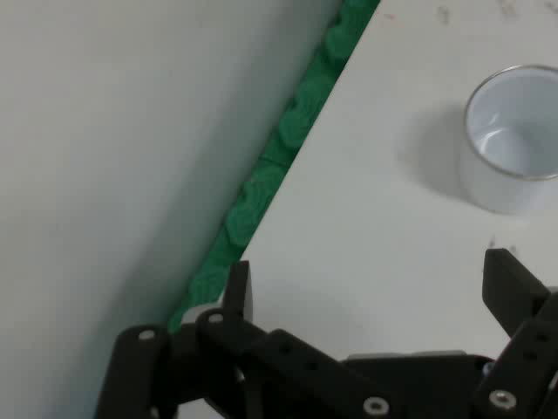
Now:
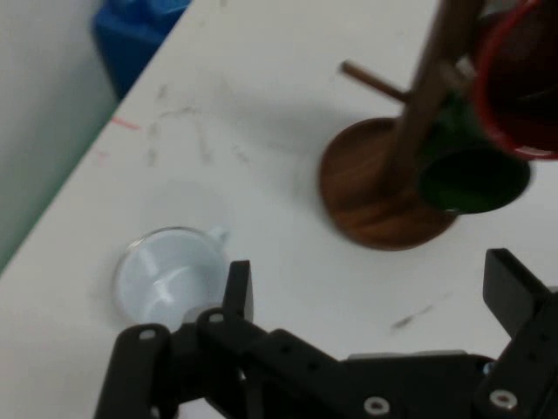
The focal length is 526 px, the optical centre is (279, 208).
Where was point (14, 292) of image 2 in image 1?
[321, 159]
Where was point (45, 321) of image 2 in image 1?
[358, 186]
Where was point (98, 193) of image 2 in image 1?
[391, 57]
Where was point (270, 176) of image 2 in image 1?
out of view
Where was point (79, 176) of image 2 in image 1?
[368, 42]
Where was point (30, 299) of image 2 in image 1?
[338, 165]
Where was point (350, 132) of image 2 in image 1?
out of view
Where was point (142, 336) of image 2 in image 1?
on the gripper
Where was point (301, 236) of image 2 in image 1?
out of view
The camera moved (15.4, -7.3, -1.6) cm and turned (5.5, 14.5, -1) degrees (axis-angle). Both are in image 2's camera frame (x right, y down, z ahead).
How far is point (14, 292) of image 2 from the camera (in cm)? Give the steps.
Match in image 1: (321, 159)
Lens distortion: small
Without the rotation = (321, 159) rotated by (-5.5, -14.5, 1) degrees = (187, 209)
Shift in x = 187 - 14 = 173 px
Pixels from centre = 187 - 279 = -92 px
Depth = (focal length * move right - pixels from centre * move ahead) / shift = (526 * 15.4 - (-92) * (-1.6)) / 173 = (8100.4 - 147.2) / 173 = 7953.2 / 173 = 46.0 cm
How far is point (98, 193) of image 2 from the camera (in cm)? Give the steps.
Match in image 1: (391, 57)
Lens distortion: small
Without the rotation = (391, 57) rotated by (-5.5, -14.5, 1) degrees = (257, 114)
Shift in x = 257 - 98 = 159 px
Pixels from centre = 257 - 279 = -22 px
Depth = (focal length * move right - pixels from centre * move ahead) / shift = (526 * 15.4 - (-22) * (-1.6)) / 159 = (8100.4 - 35.2) / 159 = 8065.2 / 159 = 50.7 cm
